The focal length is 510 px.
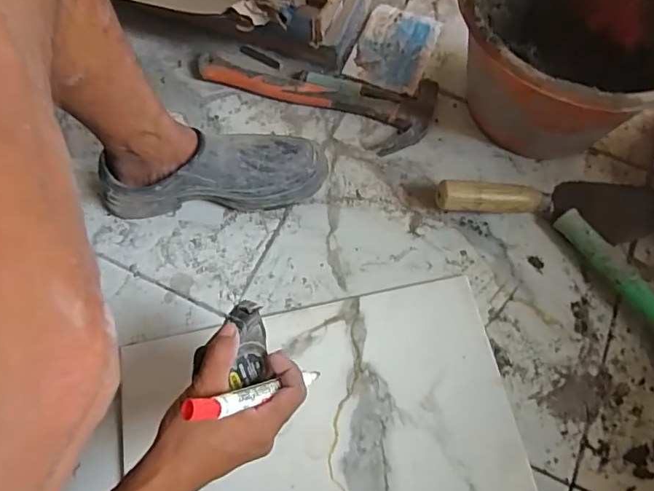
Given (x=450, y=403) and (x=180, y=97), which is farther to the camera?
(x=180, y=97)

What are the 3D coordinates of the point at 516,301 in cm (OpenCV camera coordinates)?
(22.4, 6.4, 60.3)

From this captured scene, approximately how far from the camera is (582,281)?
612 mm

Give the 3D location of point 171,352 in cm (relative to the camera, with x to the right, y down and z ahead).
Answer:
(-17.3, 11.7, 58.9)

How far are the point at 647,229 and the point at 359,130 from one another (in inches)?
14.78

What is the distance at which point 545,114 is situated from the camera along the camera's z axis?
530mm

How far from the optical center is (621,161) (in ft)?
2.199

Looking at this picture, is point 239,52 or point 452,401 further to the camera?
point 239,52

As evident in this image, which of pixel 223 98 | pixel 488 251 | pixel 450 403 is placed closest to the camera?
pixel 450 403

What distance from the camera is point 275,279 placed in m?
0.619

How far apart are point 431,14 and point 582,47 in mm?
225

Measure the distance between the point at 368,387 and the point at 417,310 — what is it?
103mm

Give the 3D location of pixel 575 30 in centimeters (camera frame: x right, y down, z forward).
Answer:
(34.3, -29.7, 67.6)

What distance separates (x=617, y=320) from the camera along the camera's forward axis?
0.595 m

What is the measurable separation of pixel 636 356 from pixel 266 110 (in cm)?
55.0

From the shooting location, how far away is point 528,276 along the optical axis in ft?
2.010

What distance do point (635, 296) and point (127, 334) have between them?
0.569 meters

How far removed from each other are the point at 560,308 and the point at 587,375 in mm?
77

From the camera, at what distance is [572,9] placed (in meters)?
0.670

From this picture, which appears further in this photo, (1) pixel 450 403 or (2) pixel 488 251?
(2) pixel 488 251

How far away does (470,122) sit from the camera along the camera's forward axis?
2.260 ft

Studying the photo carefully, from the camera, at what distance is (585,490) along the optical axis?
1.768 ft

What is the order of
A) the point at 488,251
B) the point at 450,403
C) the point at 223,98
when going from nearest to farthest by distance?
1. the point at 450,403
2. the point at 488,251
3. the point at 223,98
